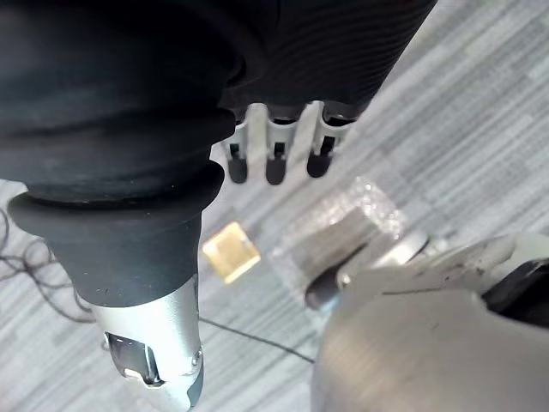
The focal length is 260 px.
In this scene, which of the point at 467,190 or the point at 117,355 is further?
the point at 467,190

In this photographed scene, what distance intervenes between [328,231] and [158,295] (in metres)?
0.533

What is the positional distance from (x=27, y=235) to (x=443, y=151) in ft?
3.579

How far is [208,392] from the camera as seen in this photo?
584 mm

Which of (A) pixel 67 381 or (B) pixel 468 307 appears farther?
(A) pixel 67 381

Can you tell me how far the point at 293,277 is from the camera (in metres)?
0.562

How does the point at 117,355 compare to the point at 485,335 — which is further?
the point at 485,335

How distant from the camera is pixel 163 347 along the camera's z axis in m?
0.078

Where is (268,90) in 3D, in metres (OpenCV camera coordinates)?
(0.000, -0.038, 0.079)

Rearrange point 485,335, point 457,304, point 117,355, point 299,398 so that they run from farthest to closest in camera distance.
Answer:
point 299,398
point 457,304
point 485,335
point 117,355

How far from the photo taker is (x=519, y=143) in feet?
1.843

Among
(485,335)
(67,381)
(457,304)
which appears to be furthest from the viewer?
(67,381)

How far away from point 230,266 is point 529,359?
1.749ft

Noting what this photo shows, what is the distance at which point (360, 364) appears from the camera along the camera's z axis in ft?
0.417

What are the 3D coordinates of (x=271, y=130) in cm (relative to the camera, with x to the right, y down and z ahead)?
(0.3, -4.8, 14.4)

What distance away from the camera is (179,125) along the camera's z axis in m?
0.049

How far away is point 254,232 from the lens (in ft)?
1.940

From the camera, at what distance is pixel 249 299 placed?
1.901ft

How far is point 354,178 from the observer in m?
0.597

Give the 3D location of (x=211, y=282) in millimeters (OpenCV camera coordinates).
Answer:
(-128, 153, 600)

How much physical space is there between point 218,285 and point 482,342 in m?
0.546

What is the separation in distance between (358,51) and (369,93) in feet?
0.080

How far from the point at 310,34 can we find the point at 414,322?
13.3 cm
